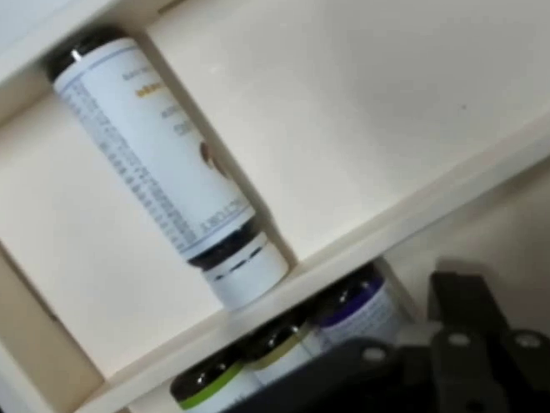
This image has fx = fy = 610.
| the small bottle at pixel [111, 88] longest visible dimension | 3.2 inches. |
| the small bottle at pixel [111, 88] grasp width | 0.9 inches. |
